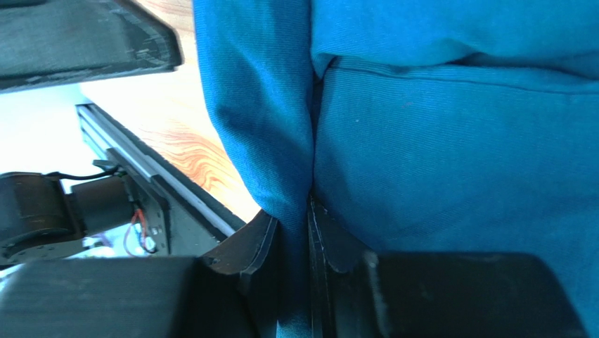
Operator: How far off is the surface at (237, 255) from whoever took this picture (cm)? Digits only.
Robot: 7.7
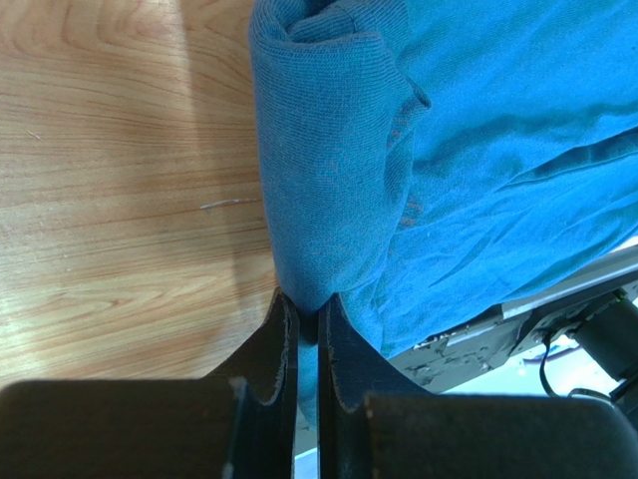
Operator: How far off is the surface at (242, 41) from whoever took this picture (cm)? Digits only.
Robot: 10.5
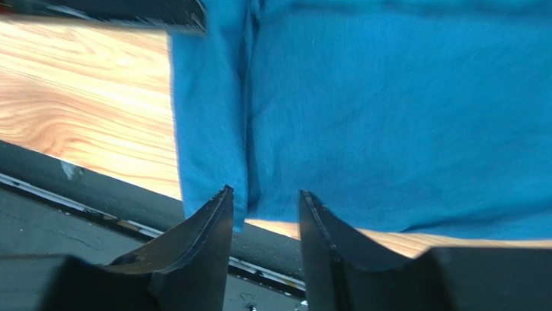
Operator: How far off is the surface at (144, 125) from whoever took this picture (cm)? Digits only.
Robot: 21.1
